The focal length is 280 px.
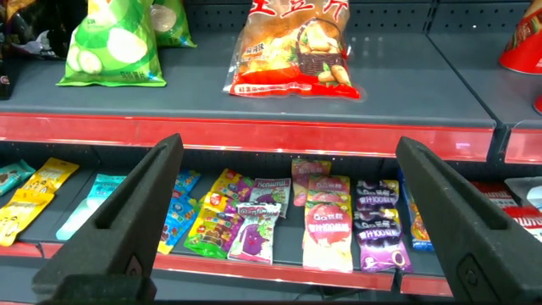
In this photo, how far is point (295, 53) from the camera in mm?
358

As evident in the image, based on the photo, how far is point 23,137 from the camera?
0.402 meters

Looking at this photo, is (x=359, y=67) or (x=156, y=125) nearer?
(x=156, y=125)

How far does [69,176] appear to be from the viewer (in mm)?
875

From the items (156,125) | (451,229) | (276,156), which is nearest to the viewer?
(451,229)

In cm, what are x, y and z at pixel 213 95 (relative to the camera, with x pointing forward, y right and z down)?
(38.2, -7.9, -8.5)

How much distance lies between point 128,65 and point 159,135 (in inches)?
4.88

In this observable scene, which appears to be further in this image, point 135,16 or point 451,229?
point 135,16

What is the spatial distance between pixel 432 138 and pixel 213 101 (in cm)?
27.4

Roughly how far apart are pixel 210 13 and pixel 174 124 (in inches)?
12.03

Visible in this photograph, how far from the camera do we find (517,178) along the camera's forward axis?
0.731 meters

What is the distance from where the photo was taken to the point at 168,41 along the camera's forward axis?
0.496m

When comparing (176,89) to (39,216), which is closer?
(176,89)

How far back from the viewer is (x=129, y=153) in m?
0.843

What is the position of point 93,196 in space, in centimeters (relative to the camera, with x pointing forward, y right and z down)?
(73.9, -47.5, 10.5)

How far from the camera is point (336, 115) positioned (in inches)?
13.19

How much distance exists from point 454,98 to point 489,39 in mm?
236

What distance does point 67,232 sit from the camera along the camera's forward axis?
715mm

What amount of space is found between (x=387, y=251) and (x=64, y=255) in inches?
25.77

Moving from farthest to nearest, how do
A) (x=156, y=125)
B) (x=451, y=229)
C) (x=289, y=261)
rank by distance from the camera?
(x=289, y=261) → (x=156, y=125) → (x=451, y=229)

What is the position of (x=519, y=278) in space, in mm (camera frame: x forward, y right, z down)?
(68, 60, 29)

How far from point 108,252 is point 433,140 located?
34.8cm

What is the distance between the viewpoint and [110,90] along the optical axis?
40.8 centimetres
